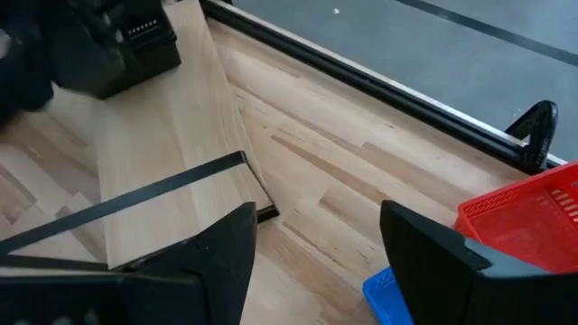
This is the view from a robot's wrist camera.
In the pointing direction, the distance still to close between the jaws and the red basket at <520, 219> is 210mm.
With the gripper as reference, the blue basket at <382, 292> sits to the right.
Pointing the fingers straight at the red basket at <520, 219> calls for a shift of 262mm to the right and 133mm down.
On the wrist cam picture, the blue basket at <382, 292> is away from where the fingers aim, vertically, by 198mm down.
Measured along the approach axis, the fingertips are short of the blue basket at <382, 292> by 162mm.
